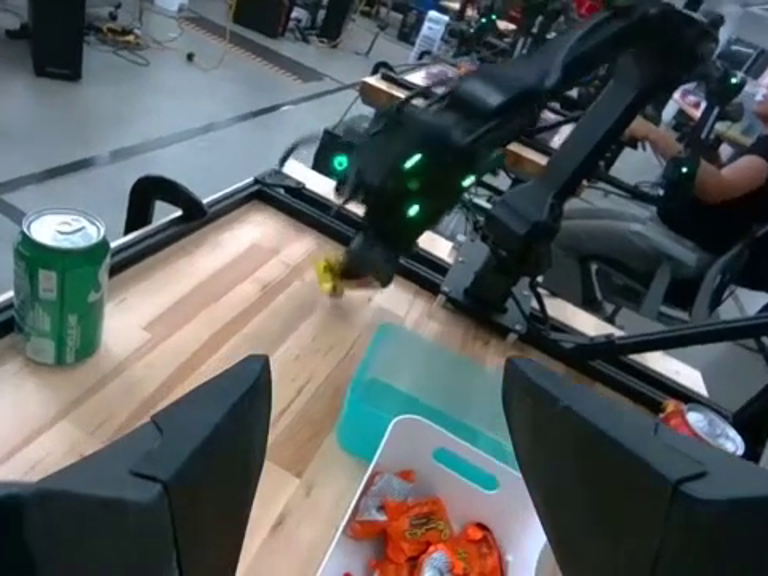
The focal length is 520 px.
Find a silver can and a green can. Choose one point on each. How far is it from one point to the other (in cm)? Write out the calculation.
Silver can: pixel (706, 423), depth ~ 46.8 cm
Green can: pixel (63, 248), depth ~ 36.3 cm
Difference in the image plane ~ 54.8 cm
Depth difference = 46.8 - 36.3 = 10.5 cm
Total distance = sqrt(difference in the image plane**2 + depth difference**2) = sqrt(54.8**2 + 10.5**2) = 55.8 cm
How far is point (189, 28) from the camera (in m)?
4.804
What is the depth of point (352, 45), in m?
6.137
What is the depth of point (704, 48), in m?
0.525
